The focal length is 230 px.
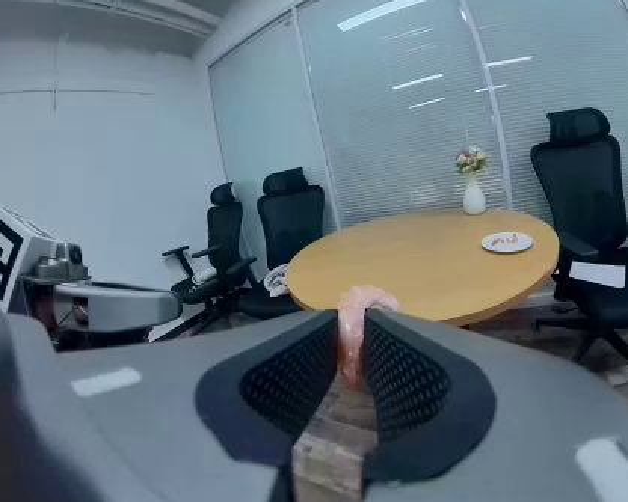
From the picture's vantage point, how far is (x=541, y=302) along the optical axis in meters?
0.984

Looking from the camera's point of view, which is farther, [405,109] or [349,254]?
[405,109]

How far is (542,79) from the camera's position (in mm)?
558

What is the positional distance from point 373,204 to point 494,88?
0.965 meters

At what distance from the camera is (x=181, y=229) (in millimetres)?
1947

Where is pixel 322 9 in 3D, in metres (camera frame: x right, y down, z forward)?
(-0.013, -1.575, 0.992)

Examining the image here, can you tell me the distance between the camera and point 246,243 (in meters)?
2.194

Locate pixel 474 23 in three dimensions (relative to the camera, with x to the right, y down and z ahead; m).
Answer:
(0.799, -1.138, 0.608)

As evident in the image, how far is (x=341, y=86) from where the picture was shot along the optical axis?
45.79 inches

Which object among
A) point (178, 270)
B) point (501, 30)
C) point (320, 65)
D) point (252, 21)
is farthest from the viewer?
point (178, 270)

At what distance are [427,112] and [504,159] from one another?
0.488 metres

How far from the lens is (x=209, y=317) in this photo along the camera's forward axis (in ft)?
6.550

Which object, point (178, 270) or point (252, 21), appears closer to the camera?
point (252, 21)

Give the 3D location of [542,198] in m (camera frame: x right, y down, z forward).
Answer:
(1.174, -0.213, 0.806)

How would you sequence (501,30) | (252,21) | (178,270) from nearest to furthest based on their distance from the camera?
(501,30) → (252,21) → (178,270)

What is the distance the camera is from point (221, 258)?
1959mm

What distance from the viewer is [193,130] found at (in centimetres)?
185.8

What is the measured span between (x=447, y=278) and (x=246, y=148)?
1.810m

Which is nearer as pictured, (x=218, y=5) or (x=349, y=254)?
(x=349, y=254)

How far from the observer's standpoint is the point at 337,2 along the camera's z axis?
920 millimetres

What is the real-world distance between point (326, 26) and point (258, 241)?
70.97 inches

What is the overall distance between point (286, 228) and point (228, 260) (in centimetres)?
64.5

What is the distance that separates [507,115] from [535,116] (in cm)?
14.7
